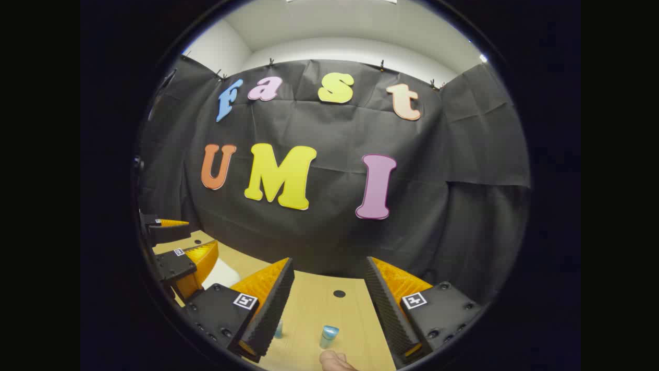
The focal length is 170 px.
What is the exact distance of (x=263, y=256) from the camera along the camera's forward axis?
784 millimetres

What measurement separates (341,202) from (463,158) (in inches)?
28.28

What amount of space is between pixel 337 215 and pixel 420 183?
1.465 ft

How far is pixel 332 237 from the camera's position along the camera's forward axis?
753 millimetres

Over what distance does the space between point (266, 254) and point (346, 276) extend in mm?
438

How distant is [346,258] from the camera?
75.8cm

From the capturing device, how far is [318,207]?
29.74 inches

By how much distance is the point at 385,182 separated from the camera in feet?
2.44

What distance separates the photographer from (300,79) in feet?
2.55

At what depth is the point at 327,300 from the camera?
1.848 ft

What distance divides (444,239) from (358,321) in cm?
66.8

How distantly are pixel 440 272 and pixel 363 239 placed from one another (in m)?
0.54

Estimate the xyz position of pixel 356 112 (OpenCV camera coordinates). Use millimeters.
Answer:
(133, -407, 769)

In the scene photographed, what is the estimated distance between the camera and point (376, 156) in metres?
0.75

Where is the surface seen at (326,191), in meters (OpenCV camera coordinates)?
(-0.014, 0.027, 0.756)

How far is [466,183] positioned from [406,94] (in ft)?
2.10

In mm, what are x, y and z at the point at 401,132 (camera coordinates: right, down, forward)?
(348, -300, 755)

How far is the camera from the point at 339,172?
0.76 metres
